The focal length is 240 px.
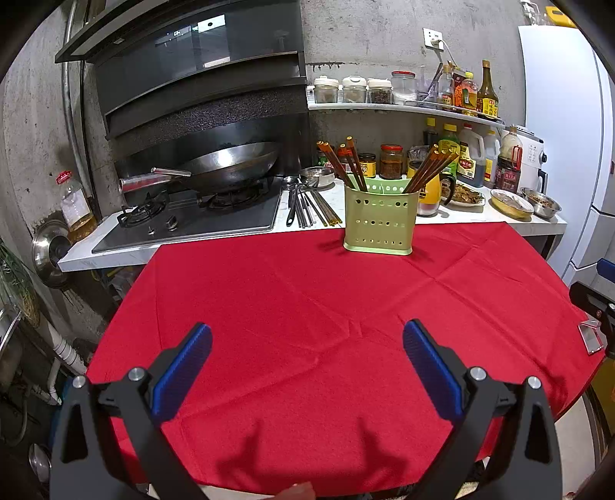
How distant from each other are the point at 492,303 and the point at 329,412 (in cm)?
32.5

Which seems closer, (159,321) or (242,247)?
(159,321)

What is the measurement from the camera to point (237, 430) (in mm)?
210

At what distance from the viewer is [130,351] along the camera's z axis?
11.46 inches

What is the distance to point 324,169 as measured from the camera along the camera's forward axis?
79.6 cm

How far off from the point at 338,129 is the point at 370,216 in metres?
0.554

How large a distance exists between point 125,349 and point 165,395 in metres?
0.366

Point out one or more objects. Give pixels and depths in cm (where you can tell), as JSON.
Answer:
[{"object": "gas stove", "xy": [191, 215], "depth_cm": 68.3}, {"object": "red tablecloth", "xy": [307, 327], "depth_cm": 33.0}, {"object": "wok", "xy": [230, 164]}, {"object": "pale green perforated utensil holder", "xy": [380, 220], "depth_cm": 41.7}]

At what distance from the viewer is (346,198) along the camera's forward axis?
415 millimetres

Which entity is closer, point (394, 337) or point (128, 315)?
point (394, 337)

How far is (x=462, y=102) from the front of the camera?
603mm

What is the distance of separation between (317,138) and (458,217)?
57.3 cm

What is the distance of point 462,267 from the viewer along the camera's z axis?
1.294ft

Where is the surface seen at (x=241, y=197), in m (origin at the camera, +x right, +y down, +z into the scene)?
(-0.202, -0.191, 0.698)

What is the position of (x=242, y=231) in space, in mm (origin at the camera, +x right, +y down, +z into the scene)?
(-158, -68, 565)

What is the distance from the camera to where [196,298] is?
15.38 inches

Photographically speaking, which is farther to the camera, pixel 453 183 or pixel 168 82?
pixel 168 82

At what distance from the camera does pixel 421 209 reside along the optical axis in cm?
56.2
